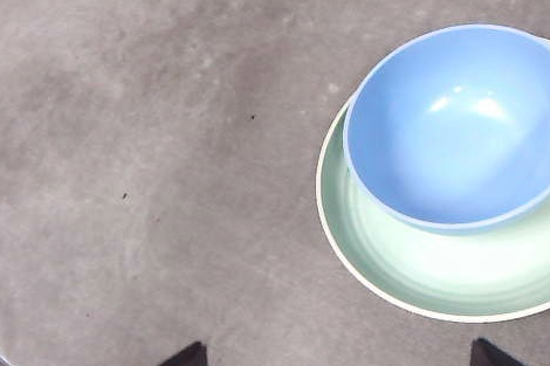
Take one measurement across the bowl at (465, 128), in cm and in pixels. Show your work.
Real size ≈ 13.2 cm
Edge pixels: (385, 207), (548, 44)
Size in the image = √((548 − 385)² + (207 − 44)²) = 231 px
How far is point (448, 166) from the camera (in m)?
0.36
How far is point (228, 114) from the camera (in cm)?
42.6
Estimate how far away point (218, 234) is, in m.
0.39
